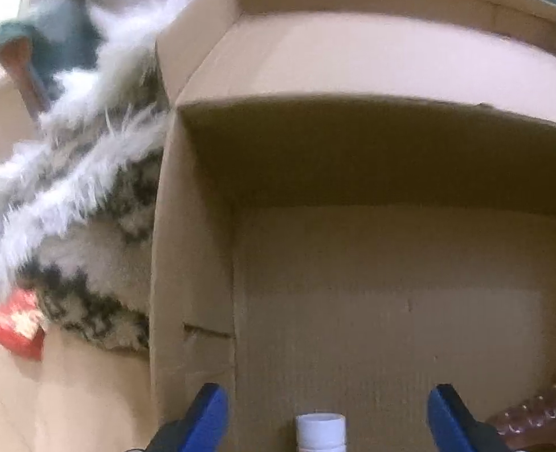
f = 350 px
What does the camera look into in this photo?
It looks into an open cardboard box.

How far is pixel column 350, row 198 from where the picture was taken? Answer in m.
0.209 m.

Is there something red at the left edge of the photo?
Yes, there is something red at the left edge.

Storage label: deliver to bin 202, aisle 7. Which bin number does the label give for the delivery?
Bin 202

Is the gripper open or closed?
It is open.

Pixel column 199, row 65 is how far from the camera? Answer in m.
0.163 m.

